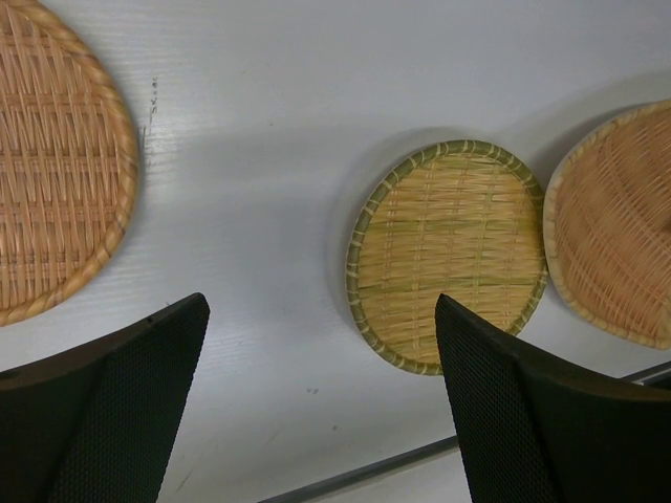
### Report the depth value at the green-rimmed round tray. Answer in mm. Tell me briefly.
Measured from the camera, the green-rimmed round tray is 314 mm away.

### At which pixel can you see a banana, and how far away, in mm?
I can't spot any banana.

